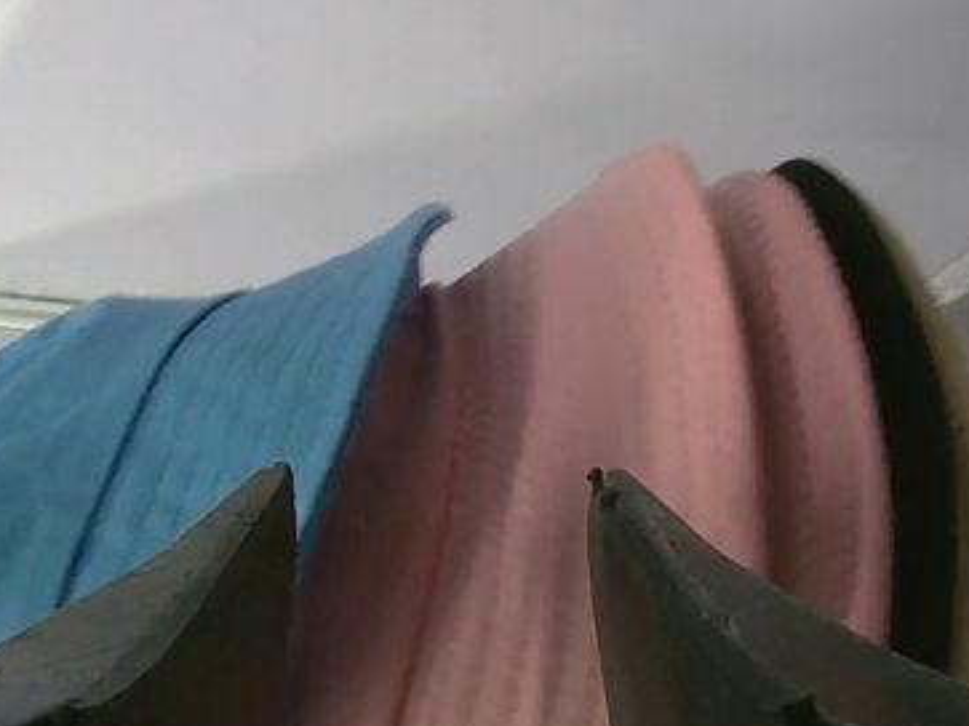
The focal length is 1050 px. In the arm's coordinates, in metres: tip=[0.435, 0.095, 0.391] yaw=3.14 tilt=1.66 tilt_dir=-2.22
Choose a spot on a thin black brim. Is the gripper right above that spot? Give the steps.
Thin black brim: at (887, 409)
Spot straight below the gripper: (934, 569)
Offset right in the image ≈ 0.018 m, after correcting for the viewing angle (in raw pixels, the point is left of the landing spot)
Offset up in the image ≈ 0.022 m
Image right, in the arm's axes = (cos(yaw), sin(yaw)) = (cos(3.14), sin(3.14)) = (-1.000, 0.002)
Image up, in the arm's axes = (-sin(yaw), cos(yaw)) = (-0.002, -1.000)
Move = offset right · image right + offset up · image up = 0.018 · (-1.000, 0.002) + 0.022 · (-0.002, -1.000) = (-0.018, -0.022) m
Goal = tip + move = (0.435, 0.095) + (-0.018, -0.022) = (0.417, 0.073) m
Length of the move = √((-0.018)² + (-0.022)²) = 0.028 m
Lined up (within 0.02 m)? 0.028 ≥ 0.02, so no
